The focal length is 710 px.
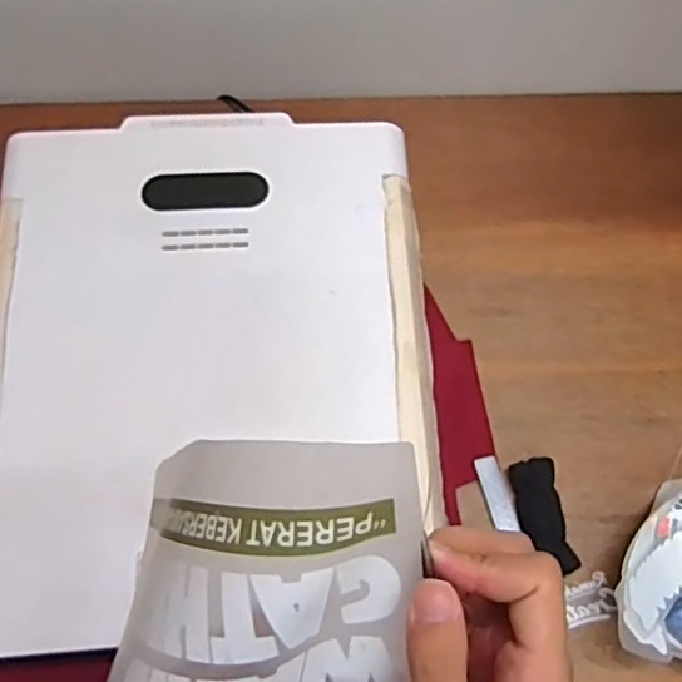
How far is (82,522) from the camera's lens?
61.6 cm

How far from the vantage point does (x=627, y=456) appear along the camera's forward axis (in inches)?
31.20

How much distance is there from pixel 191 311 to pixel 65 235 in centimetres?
14.1

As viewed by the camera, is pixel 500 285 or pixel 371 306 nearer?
pixel 371 306

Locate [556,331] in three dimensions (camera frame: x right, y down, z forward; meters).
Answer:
(0.267, -0.012, 0.870)

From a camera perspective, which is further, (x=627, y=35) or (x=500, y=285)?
(x=627, y=35)

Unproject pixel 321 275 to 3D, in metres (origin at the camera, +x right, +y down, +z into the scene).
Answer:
(-0.017, -0.063, 0.698)

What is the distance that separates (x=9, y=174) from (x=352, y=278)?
1.206 ft

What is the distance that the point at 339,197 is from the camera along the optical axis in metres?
0.730

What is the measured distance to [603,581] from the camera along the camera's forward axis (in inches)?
28.67

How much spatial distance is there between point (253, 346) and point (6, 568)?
0.904ft

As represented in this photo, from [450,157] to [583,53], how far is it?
0.270 meters

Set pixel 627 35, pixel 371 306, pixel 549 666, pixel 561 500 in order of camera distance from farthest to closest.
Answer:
pixel 627 35
pixel 561 500
pixel 371 306
pixel 549 666

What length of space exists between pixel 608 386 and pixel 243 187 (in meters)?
0.475

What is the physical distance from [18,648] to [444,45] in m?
0.906

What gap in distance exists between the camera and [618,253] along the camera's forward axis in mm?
909

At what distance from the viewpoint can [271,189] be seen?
0.740 meters

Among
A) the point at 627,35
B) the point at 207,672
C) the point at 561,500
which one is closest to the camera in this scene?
the point at 207,672

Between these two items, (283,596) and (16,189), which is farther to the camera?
(16,189)

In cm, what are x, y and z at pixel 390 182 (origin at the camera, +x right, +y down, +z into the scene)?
(5.2, -16.2, 74.5)

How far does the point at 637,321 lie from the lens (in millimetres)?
867

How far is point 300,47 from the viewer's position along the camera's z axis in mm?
1063

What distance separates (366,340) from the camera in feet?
2.200
